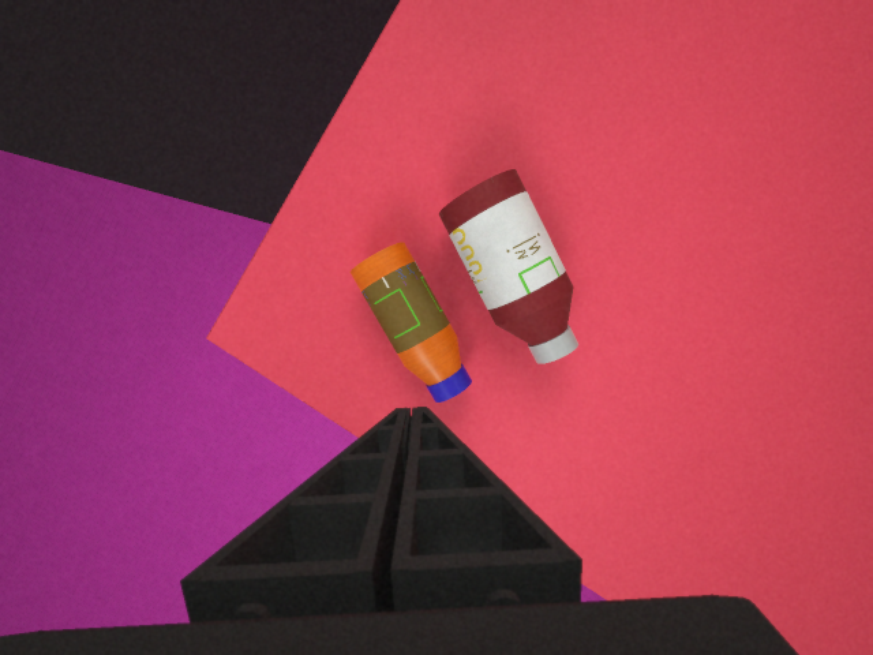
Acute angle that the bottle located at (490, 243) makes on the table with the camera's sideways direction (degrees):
62°
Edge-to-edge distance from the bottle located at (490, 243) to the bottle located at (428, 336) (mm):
27 mm
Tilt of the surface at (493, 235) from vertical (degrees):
78°
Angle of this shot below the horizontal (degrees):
82°
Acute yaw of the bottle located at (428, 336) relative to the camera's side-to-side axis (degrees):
61°
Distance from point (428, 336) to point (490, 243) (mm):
69 mm
